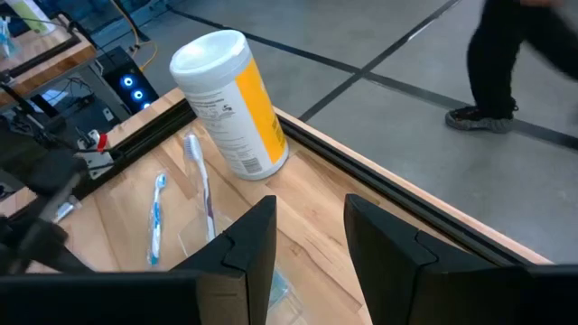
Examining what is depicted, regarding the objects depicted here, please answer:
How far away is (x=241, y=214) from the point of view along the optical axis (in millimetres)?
457

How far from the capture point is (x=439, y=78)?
1.77m

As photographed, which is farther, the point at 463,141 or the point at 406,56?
the point at 406,56

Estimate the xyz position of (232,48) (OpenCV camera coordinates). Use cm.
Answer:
(-6.7, -13.6, 35.7)

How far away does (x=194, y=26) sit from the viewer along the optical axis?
11.670ft

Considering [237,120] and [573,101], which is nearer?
[237,120]

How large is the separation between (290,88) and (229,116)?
1.80 metres

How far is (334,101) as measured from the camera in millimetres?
1893

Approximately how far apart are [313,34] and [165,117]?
2.21 meters

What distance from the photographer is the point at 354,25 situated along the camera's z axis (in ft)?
8.16

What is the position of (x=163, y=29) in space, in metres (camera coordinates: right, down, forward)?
(-1.615, -1.700, 3.793)

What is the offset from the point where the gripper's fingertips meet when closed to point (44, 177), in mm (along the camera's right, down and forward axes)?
(-212, -4, 132)

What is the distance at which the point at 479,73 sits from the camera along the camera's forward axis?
1257mm

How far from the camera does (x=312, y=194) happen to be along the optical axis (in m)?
0.44

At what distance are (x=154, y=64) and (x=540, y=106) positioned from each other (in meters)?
3.21

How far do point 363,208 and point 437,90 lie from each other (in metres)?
1.88

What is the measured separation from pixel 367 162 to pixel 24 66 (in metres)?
1.63

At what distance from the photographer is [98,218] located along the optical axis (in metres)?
0.54

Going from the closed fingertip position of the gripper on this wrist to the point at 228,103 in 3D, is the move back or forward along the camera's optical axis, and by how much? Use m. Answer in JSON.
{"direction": "forward", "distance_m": 0.268}

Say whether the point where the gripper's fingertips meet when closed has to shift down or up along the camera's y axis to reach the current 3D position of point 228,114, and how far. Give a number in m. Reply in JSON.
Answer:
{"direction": "up", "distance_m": 0.079}

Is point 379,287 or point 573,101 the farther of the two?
point 573,101

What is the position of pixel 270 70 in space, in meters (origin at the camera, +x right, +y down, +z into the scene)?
(-0.137, -0.721, 2.375)

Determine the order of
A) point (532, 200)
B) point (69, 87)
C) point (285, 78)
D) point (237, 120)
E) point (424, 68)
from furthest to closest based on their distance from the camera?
point (69, 87), point (285, 78), point (424, 68), point (532, 200), point (237, 120)

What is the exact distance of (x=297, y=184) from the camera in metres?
0.46

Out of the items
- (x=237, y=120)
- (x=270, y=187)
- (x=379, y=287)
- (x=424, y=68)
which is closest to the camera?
(x=379, y=287)

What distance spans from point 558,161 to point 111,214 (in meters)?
1.65

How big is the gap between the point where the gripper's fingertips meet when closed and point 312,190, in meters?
0.34
